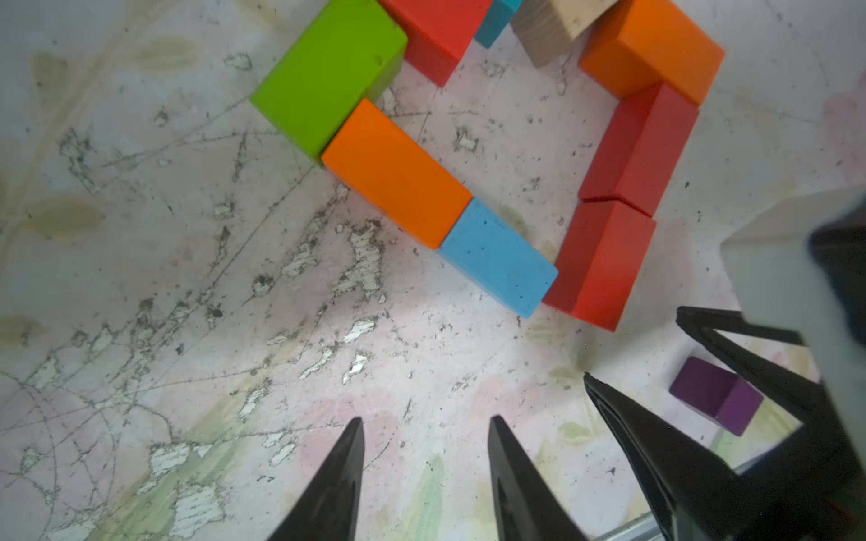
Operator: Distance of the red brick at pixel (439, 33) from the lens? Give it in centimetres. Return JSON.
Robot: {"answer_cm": 12.4}
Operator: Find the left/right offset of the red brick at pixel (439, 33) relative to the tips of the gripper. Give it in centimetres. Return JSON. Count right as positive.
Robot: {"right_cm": 0.5}
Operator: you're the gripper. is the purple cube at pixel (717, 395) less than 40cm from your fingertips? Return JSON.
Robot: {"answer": true}
